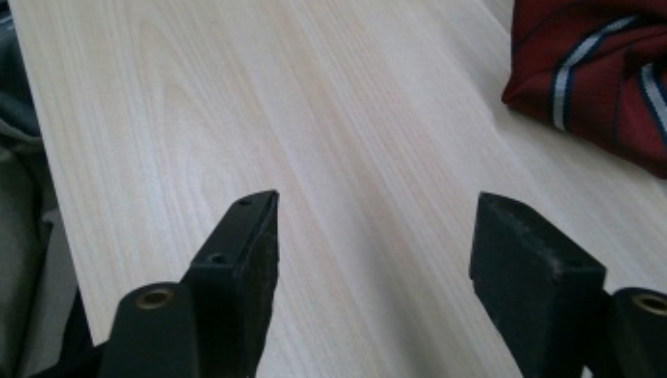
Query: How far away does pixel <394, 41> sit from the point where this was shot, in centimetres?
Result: about 19.0 cm
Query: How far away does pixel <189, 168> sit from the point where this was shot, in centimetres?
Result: about 18.8 cm
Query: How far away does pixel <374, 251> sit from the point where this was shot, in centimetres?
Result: about 16.5 cm
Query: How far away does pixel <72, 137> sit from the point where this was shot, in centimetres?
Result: about 20.3 cm
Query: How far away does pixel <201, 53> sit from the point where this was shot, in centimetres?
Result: about 20.5 cm
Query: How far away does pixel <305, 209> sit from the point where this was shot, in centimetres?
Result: about 17.5 cm
